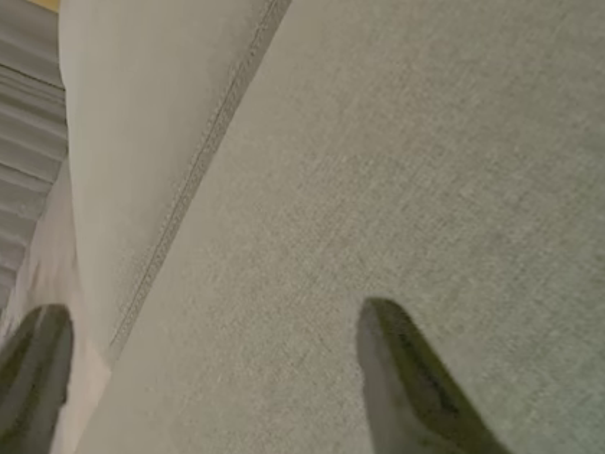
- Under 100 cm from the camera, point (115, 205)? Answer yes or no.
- Yes
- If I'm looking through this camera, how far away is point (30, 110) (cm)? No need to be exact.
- Roughly 361 cm
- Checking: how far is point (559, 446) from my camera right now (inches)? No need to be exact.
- Roughly 6 in
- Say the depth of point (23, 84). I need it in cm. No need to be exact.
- Roughly 355 cm
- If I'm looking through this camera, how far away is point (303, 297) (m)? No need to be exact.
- Roughly 0.24 m
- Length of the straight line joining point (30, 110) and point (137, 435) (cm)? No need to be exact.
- Roughly 361 cm
